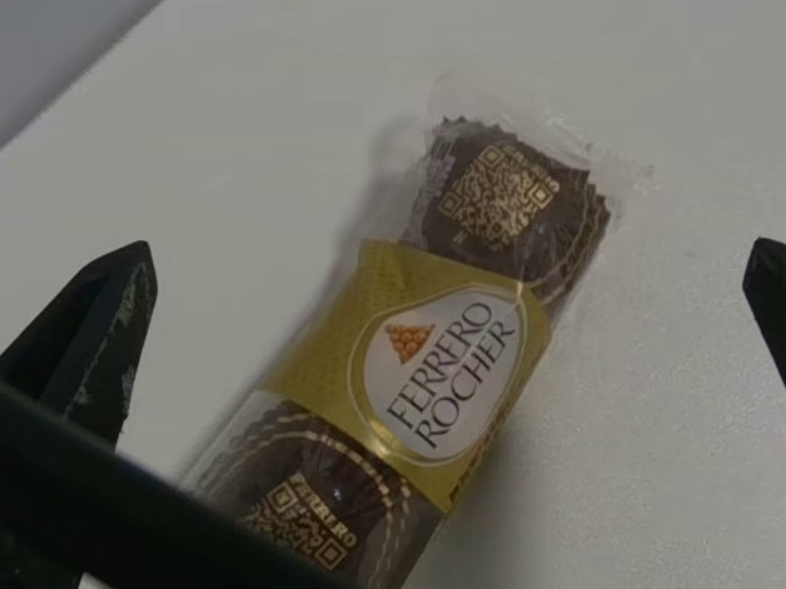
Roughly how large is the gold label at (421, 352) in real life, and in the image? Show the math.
True span ≈ 4.0 cm
Opposite edges: (360, 442), (480, 269)
Apparent span = sqrt((480 - 360)^2 + (442 - 269)^2) = 211 px
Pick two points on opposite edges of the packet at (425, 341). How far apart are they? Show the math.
True span ≈ 4.1 cm
Opposite edges: (340, 287), (516, 399)
Apparent span = sqrt((516 - 340)^2 + (399 - 287)^2) = 209 px
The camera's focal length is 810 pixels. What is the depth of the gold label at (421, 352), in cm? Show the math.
Depth = focal length * true span / apparent span = 810 * 4.0 / 211 = 15.4 cm
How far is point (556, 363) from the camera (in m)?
0.184
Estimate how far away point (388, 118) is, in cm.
21.2
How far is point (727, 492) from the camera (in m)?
0.172
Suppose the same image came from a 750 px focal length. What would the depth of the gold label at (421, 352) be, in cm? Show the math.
Depth = focal length * true span / apparent span = 750 * 4.0 / 211 = 14.2 cm
